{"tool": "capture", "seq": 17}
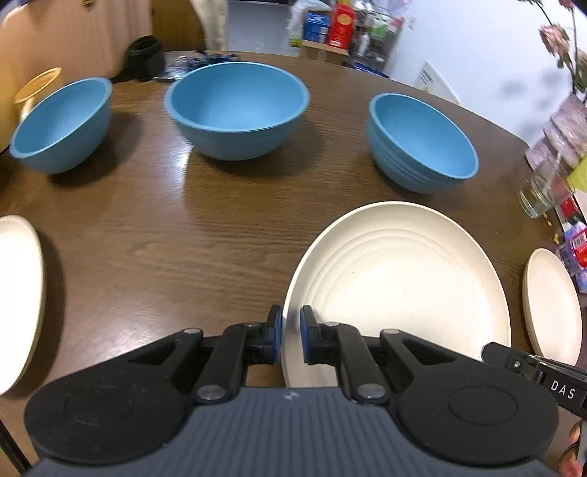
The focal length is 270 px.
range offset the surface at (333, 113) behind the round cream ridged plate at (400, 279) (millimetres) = 175
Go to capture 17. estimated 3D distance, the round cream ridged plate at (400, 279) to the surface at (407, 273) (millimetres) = 8
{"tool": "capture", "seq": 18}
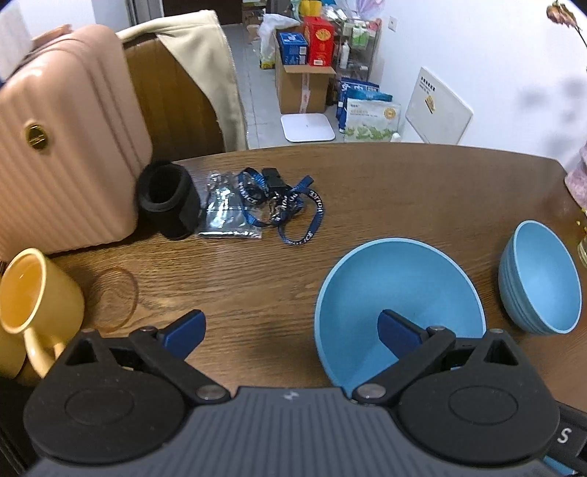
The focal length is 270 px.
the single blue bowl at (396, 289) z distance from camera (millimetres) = 245
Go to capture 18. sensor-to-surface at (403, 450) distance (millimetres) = 39
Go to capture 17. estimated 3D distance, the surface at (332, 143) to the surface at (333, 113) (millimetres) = 73
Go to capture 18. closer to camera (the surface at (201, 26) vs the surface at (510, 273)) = surface at (510, 273)
